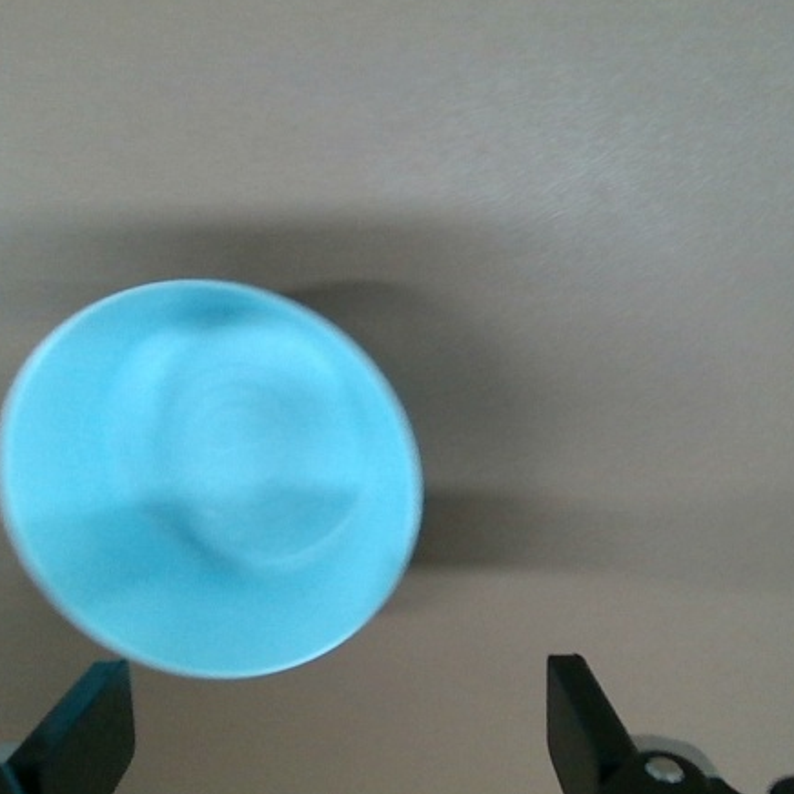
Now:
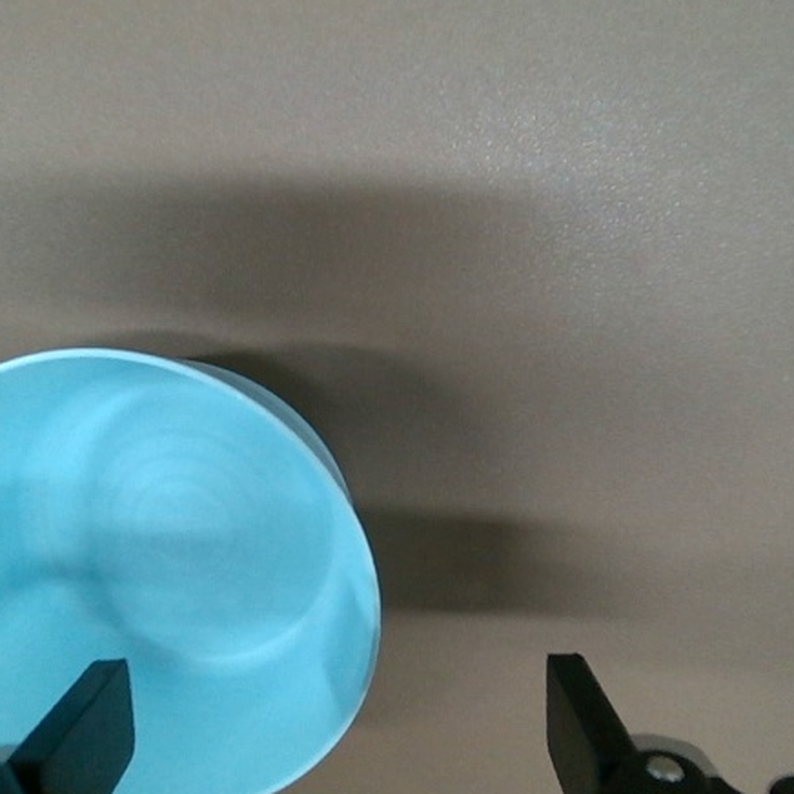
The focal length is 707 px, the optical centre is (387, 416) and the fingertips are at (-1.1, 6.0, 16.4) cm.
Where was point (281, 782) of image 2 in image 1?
[322, 649]
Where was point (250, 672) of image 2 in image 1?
[300, 569]
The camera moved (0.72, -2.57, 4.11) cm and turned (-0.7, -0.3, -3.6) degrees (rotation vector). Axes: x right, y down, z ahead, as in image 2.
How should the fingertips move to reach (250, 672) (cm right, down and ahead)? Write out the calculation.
Same point in image 1: (300, 569)
Lens distortion: small
Corrected for the turn = (300, 569) rotated by (0.7, 0.3, 3.6) degrees = (295, 554)
Shift in y = 554 − 672 = -118 px
Pixels from centre = 554 − 416 = 138 px
Depth = (focal length × move down − pixels from centre × move ahead) ÷ shift = (707 × (-2.57) − 138 × 4.11) ÷ (-118) = (-1816.99 − 567.18) ÷ (-118) = -2384.17 ÷ (-118) = 20.2 cm
Right of the camera = (x − centre x) × depth ÷ focal length = (250 − 387) × 20.2 ÷ 707 = -3.9 cm
Down from the camera = (y − centre y) × depth ÷ focal length = (672 − 416) × 20.2 ÷ 707 = 7.3 cm
Offset = (right, down, depth) − fingertips = (-3.9, 7.3, 20.2) − (-1.1, 6.0, 16.4) = (-2.8, 1.3, 3.8) cm
If I closed now, would that point be between the fingertips? no
